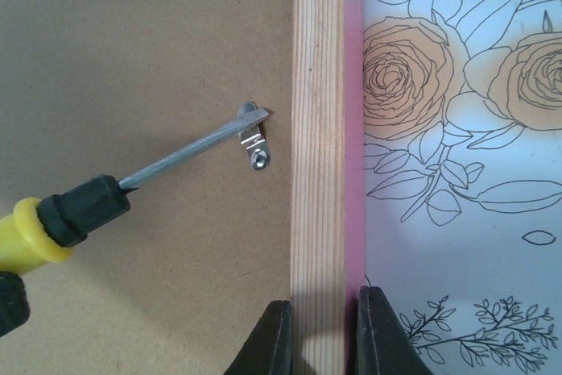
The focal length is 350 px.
Query: Scanning this photo from top to bottom, which do you reach first, the metal clip at x=251, y=139 or the screwdriver at x=30, y=238?
Result: the metal clip
Query: On which side of the screwdriver at x=30, y=238, left or right as the camera sees it, should a brace go so it doesn't tip when the gripper pulls it sideways?
Result: right
Query: If this image were split down the middle into two tiles, which tile would lack the screwdriver at x=30, y=238, right or left?
Result: right
